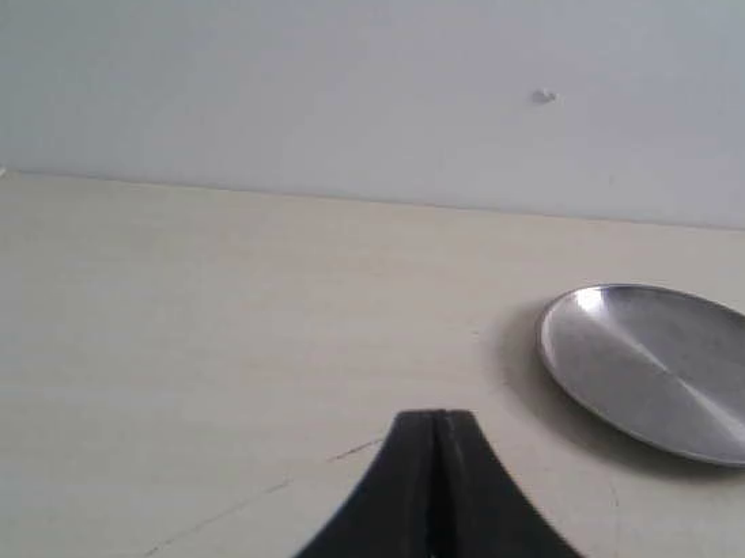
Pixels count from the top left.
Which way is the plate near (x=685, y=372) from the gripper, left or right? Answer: right
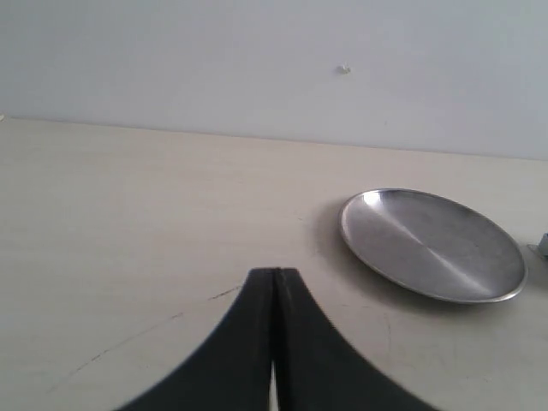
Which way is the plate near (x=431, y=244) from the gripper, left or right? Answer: right
